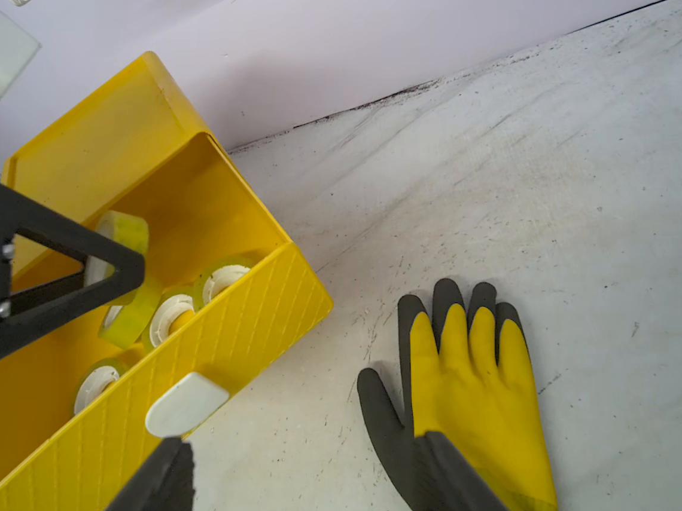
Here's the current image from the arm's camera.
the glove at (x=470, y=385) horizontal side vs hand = Right
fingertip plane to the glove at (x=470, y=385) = 155 mm
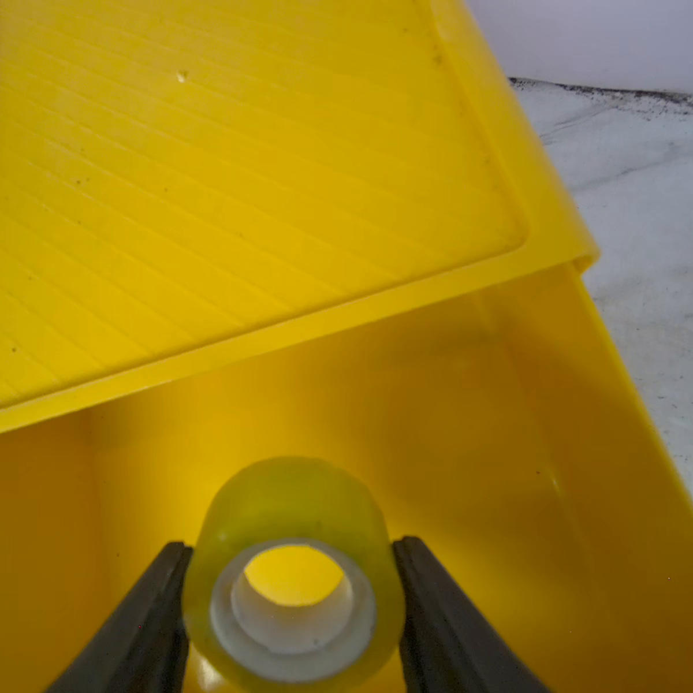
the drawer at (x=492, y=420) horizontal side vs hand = Right
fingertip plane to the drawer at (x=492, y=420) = 57 mm
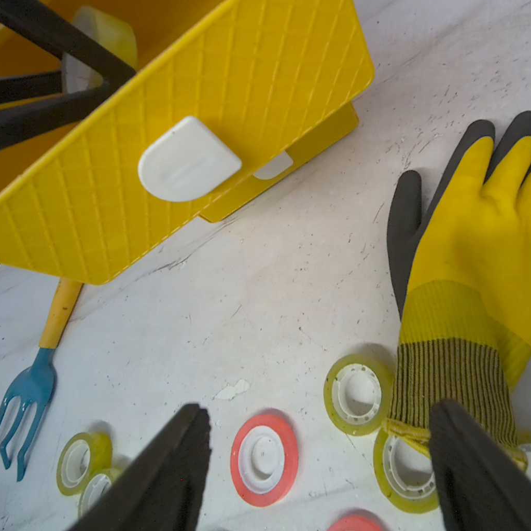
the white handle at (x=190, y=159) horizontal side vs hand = Left
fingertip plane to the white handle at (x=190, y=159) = 77 mm
